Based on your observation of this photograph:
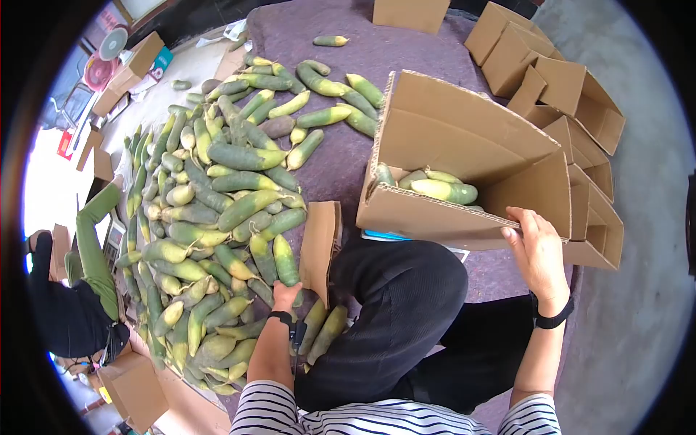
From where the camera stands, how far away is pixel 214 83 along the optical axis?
0.678m

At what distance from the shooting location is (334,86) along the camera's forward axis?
0.650 meters

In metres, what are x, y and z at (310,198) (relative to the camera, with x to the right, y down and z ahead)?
(-0.168, -0.087, 0.684)

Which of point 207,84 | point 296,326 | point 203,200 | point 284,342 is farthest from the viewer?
point 207,84

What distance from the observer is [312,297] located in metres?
0.655

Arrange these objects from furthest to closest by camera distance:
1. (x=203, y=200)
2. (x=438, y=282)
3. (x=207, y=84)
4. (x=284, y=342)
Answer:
(x=207, y=84), (x=203, y=200), (x=284, y=342), (x=438, y=282)

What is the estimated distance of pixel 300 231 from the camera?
2.207ft

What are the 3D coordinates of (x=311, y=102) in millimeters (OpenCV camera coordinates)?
(-192, -453, 715)

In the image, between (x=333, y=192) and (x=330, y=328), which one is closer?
(x=330, y=328)

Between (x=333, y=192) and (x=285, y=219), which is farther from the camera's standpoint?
(x=333, y=192)

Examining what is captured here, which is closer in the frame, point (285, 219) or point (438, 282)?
point (438, 282)

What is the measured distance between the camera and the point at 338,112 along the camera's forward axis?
2.061 feet

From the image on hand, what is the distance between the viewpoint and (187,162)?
0.526 metres

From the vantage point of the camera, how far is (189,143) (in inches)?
20.62

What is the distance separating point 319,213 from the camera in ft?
1.926

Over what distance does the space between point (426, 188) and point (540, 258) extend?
0.278m

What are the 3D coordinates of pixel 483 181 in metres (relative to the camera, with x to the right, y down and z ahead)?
(0.306, -0.113, 0.504)

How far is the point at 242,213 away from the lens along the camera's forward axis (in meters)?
0.537

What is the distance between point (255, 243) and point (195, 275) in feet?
0.707

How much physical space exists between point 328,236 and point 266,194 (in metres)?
0.211

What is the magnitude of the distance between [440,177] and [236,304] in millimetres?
669

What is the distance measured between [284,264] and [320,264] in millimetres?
130

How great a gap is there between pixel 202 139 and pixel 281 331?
60.6cm
